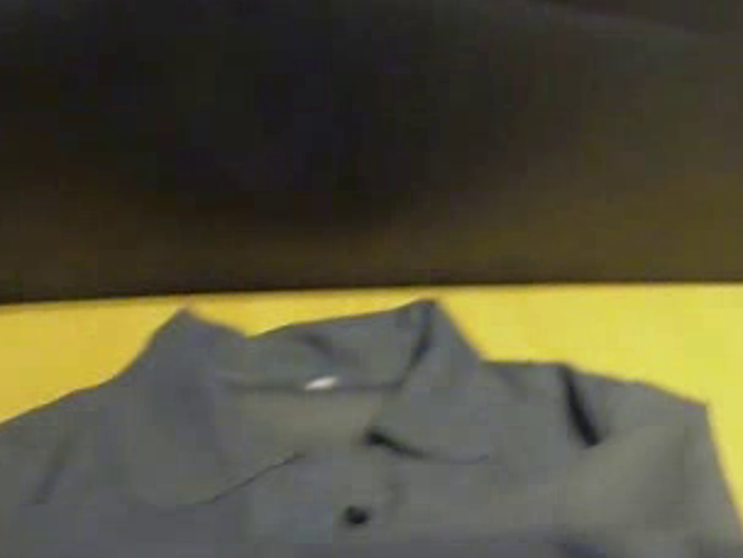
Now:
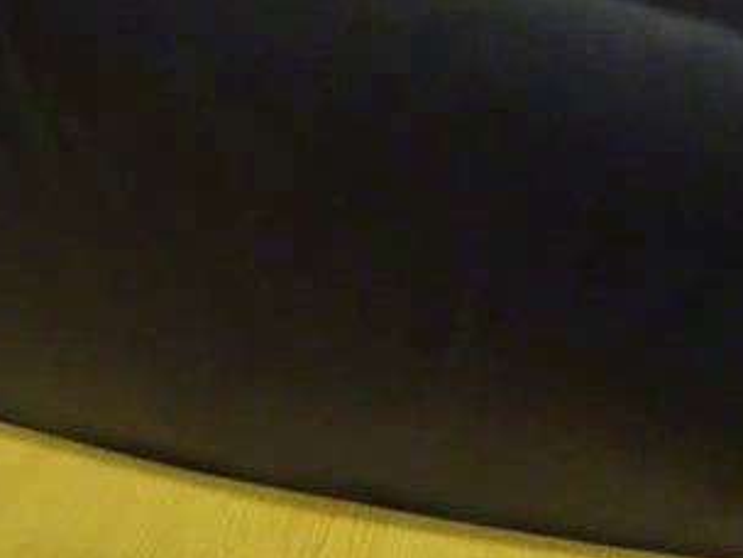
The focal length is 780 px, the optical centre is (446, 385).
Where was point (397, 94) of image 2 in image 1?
out of view
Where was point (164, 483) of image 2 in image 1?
out of view
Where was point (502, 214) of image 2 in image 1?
out of view
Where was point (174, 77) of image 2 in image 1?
out of view
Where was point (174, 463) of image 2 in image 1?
out of view
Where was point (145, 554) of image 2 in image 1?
out of view
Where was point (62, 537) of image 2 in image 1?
out of view
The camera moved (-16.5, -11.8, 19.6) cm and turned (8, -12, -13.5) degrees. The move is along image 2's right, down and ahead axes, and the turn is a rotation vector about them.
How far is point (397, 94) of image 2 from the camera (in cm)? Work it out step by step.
Same point in image 1: out of view, so can't triangulate
Depth by eye ≈ 18.3 cm
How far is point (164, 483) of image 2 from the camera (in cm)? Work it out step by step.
Same point in image 1: out of view, so can't triangulate
Depth by eye ≈ 32.8 cm
